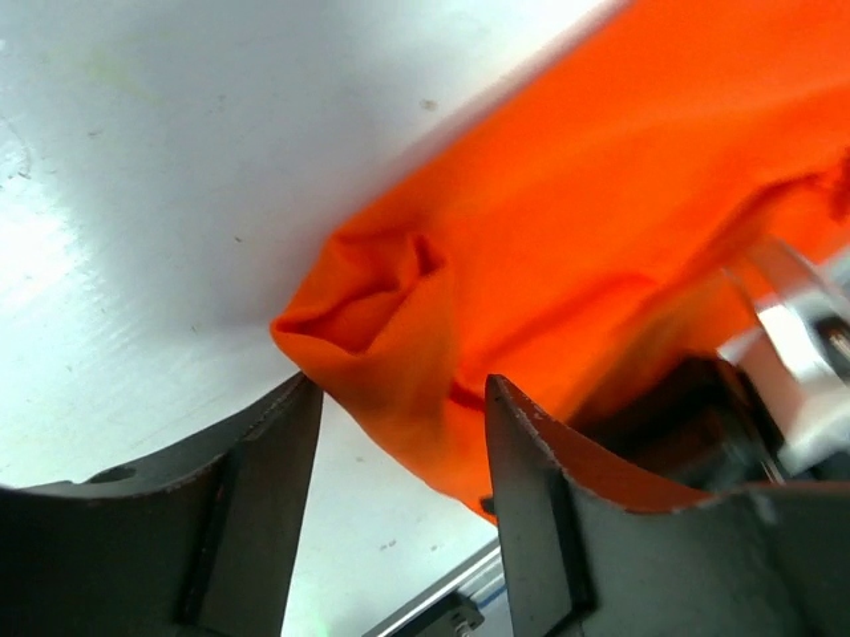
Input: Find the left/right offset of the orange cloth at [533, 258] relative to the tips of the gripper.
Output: 1.8 inches right
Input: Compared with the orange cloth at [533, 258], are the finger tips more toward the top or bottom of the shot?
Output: bottom
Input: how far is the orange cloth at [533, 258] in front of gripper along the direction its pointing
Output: 2.2 inches
